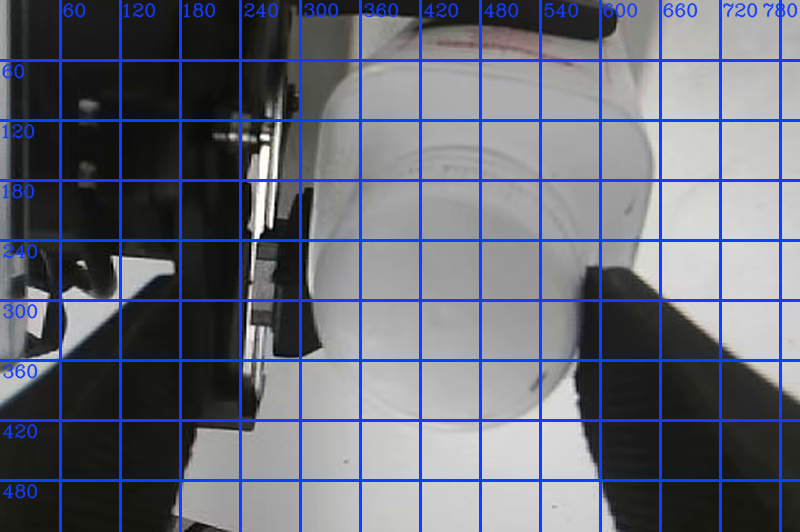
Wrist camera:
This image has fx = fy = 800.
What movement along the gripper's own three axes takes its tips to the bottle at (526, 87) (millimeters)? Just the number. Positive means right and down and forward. 24, -29, 29
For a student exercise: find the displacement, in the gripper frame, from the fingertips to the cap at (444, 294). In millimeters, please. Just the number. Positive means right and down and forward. 8, -7, 0
